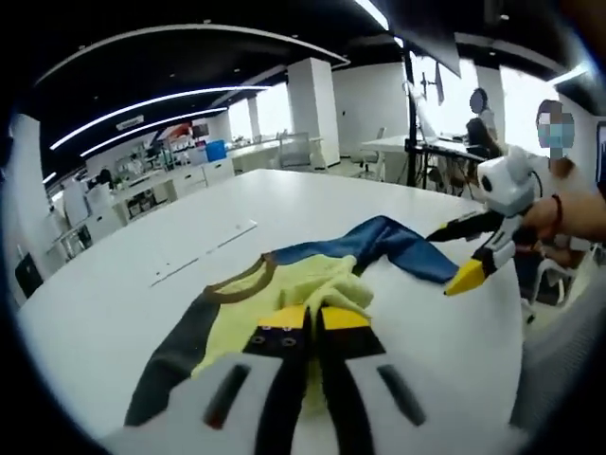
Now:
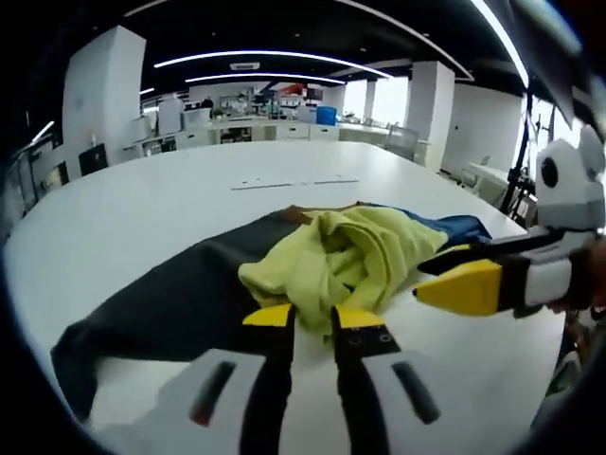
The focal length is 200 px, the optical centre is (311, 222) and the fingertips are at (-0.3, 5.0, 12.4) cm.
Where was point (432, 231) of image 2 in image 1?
[340, 260]
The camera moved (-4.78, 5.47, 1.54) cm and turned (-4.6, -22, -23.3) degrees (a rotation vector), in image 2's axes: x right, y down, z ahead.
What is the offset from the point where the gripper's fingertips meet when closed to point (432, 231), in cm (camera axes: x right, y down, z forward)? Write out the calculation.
Match in image 1: (340, 260)
Lens distortion: significant, but it mostly cancels in the depth
With the camera's turn undone = (340, 260) rotated by (4.6, 22, 23.3) degrees = (407, 273)
Disparity in y = 273 - 231 = 42 px
Pixels from centre = 273 - 222 = 51 px
Depth = (focal length · move down - pixels from centre · move ahead) / disparity = (200 · 5.47 - 51 · 1.54) / 42 = (1094 - 78.54) / 42 = 1015.46 / 42 = 24.2 cm
Right of the camera ≈ 16.8 cm
Down from the camera ≈ 1.3 cm
Offset = (right, down, depth) - fingertips = (16.8, 1.3, 24.2) - (-0.3, 5.0, 12.4) = (17.1, -3.7, 11.8) cm
Is that point where the fingertips would close? no
